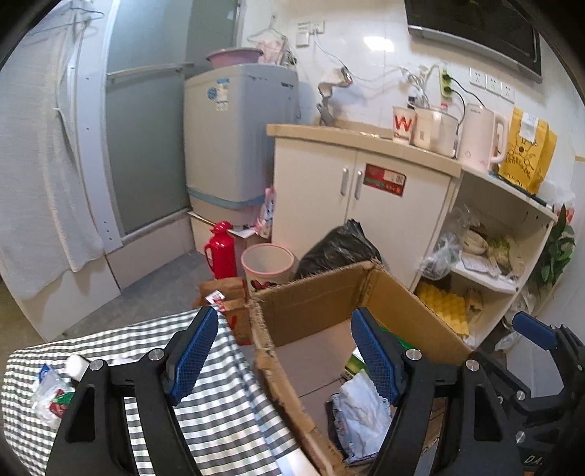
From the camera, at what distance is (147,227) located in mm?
1100

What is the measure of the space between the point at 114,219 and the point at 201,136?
61.1 cm

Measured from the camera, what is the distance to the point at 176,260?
4.371 ft

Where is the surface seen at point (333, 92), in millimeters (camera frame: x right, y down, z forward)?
(265, -843, 962)

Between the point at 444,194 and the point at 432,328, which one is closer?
the point at 432,328

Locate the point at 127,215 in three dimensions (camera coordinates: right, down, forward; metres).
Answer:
(-0.832, -0.188, 0.977)

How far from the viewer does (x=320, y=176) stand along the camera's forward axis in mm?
817

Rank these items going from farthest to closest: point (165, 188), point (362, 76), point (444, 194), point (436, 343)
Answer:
1. point (165, 188)
2. point (362, 76)
3. point (444, 194)
4. point (436, 343)

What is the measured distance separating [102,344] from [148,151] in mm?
1023

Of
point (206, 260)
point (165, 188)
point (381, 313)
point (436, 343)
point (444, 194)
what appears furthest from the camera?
point (206, 260)

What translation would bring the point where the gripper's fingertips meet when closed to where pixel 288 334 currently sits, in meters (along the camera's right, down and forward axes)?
(0.008, 0.108, 0.238)

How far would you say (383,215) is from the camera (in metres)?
0.735

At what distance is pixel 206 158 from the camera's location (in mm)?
976

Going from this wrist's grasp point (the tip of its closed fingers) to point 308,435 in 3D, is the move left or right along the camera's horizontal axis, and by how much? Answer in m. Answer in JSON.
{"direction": "right", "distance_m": 0.026}

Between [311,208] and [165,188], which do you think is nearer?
[311,208]

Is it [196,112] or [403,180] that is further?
[196,112]

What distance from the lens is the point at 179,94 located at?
0.907 m

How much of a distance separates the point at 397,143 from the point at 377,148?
7.1cm

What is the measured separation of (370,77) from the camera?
2.659ft

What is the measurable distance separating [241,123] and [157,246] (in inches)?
33.48

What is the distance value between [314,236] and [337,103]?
2.409 feet

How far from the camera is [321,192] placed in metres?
0.845

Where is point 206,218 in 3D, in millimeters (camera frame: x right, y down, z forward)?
(-431, -183, 1196)

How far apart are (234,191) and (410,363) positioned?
3.245 ft

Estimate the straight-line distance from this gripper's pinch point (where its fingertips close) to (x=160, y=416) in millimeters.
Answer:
93

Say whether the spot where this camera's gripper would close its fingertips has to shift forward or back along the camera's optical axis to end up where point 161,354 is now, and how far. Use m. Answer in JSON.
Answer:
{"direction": "back", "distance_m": 0.059}

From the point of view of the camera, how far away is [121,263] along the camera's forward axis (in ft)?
3.316
